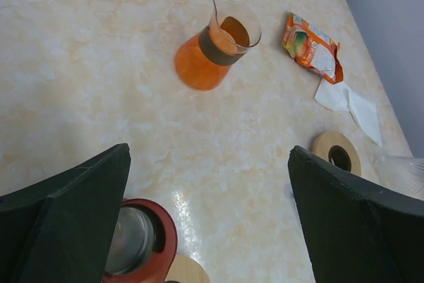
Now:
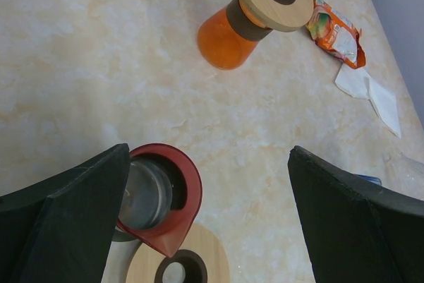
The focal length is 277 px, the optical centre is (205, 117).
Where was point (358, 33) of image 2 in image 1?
[336, 47]
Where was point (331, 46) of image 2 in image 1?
[309, 64]
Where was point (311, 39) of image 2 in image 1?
[290, 57]
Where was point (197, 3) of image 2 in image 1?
[175, 34]
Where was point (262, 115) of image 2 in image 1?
[243, 139]
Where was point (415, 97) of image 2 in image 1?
[396, 102]
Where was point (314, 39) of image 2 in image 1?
[293, 57]
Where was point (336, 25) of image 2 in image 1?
[313, 42]
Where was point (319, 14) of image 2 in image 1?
[296, 33]
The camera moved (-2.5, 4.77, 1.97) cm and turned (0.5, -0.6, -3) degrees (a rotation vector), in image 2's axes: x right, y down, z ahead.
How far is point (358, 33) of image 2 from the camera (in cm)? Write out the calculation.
Same point in image 1: (336, 47)
Lens distortion: small
Without the rotation = (336, 47) rotated by (-0.5, 0.6, 3) degrees = (343, 56)
Disparity in y = 56 - 33 = 23 px
Pixels from centre = 56 - 117 = -61 px
Depth = (focal length * move down - pixels from centre * move ahead) / disparity = (277 * 4.77 - (-61) * 1.97) / 23 = (1321.29 - (-120.17)) / 23 = 1441.46 / 23 = 62.7 cm
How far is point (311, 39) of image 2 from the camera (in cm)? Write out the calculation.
Same point in image 1: (290, 57)
Lens distortion: small
Without the rotation = (290, 57) rotated by (-0.5, 0.6, 3) degrees = (296, 64)
Disparity in y = 64 - 39 = 25 px
Pixels from centre = 64 - 117 = -53 px
Depth = (focal length * move down - pixels from centre * move ahead) / disparity = (277 * 4.77 - (-53) * 1.97) / 25 = (1321.29 - (-104.41)) / 25 = 1425.7 / 25 = 57.0 cm
